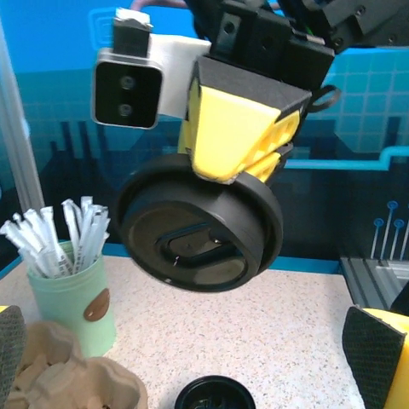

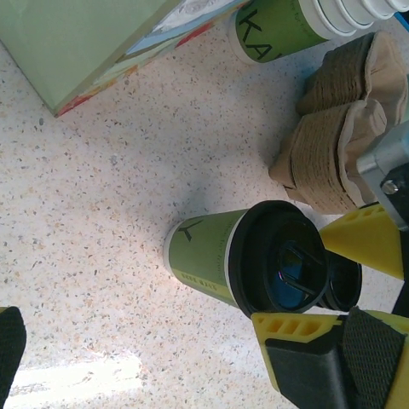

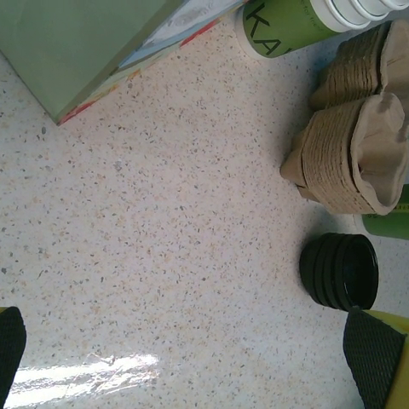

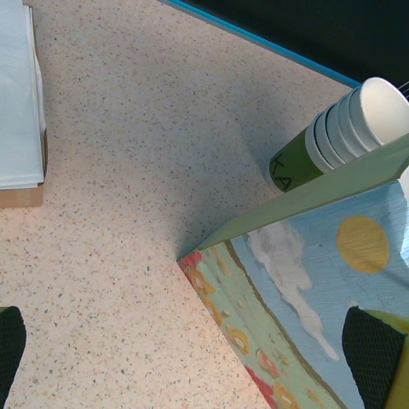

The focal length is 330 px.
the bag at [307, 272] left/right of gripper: Right.
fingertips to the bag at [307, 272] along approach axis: 10.1 centimetres.
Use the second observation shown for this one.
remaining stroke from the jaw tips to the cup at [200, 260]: 13.7 centimetres.
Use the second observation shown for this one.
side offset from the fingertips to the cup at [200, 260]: Right: 1.3 centimetres.
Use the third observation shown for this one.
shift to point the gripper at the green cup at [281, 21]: Right: 8.9 centimetres, then up: 8.5 centimetres.
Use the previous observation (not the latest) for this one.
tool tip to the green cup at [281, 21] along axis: 28.4 centimetres.
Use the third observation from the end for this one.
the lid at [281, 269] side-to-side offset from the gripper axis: Right: 6.4 centimetres.
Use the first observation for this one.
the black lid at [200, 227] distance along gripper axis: 6.3 centimetres.
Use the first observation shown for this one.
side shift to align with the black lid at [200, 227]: Right: 0.7 centimetres.
